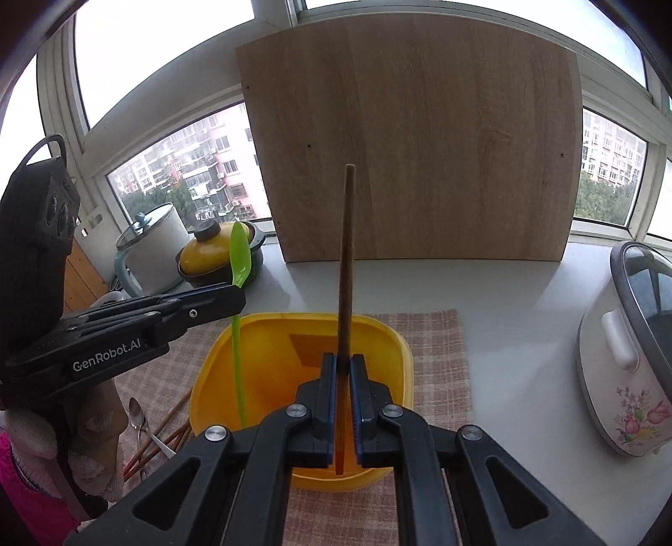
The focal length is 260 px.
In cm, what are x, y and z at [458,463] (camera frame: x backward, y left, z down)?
(-5.8, -3.6, 5.1)

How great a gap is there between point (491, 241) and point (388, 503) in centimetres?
41.4

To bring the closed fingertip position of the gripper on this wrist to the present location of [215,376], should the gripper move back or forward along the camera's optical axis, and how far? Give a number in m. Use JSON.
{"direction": "forward", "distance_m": 0.046}

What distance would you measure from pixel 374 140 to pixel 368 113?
0.136 feet

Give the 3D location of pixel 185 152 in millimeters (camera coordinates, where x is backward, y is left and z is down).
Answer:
(-470, 365, -335)

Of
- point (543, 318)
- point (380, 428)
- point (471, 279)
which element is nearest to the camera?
point (380, 428)

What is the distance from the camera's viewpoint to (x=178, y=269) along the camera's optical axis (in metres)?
0.409

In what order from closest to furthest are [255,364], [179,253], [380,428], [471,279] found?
[380,428]
[255,364]
[471,279]
[179,253]

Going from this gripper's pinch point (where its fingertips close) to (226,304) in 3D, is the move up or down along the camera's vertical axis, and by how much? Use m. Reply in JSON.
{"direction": "up", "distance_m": 0.029}

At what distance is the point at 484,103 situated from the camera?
0.816ft

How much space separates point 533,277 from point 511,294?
2.91 inches

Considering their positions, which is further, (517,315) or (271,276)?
(271,276)

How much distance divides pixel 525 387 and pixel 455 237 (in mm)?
262

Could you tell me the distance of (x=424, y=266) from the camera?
16.48 inches

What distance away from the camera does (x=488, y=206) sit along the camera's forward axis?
1.141ft

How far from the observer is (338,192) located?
38.3cm

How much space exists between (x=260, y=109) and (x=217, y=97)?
0.403ft

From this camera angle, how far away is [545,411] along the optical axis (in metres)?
0.207

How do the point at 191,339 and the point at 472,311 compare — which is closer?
the point at 472,311

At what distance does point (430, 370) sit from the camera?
0.285 m

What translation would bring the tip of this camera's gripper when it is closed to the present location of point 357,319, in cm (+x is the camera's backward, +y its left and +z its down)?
(-5.3, -1.3, -1.7)

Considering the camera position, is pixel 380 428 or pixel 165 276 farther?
pixel 165 276

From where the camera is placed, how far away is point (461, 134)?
0.289 meters

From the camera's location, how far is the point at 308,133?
1.081 feet

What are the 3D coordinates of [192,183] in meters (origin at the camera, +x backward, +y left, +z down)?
(-0.536, 0.368, -0.276)

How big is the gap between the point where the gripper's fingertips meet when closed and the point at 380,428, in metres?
0.056

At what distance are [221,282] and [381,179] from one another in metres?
0.303
